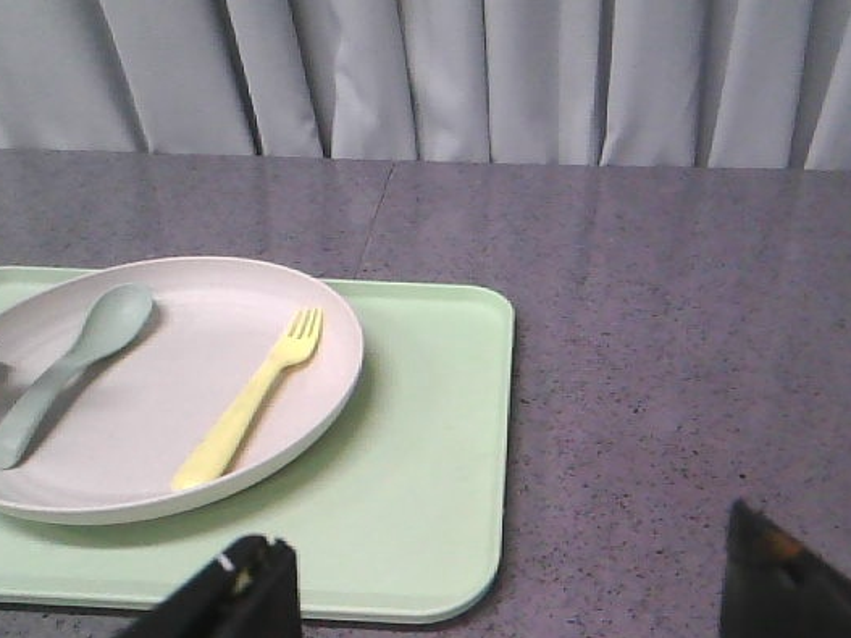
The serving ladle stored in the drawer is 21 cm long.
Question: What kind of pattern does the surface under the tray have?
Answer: Dark speckles.

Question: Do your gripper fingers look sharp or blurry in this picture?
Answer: Blurry and out of focus.

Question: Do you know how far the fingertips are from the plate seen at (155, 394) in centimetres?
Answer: 38.9 cm.

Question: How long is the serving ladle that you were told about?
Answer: The serving ladle is 21 cm long.

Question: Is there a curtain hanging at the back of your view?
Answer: Yes, there is.

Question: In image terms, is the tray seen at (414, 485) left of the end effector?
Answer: Yes.

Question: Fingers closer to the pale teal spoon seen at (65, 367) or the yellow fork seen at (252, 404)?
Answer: The yellow fork.

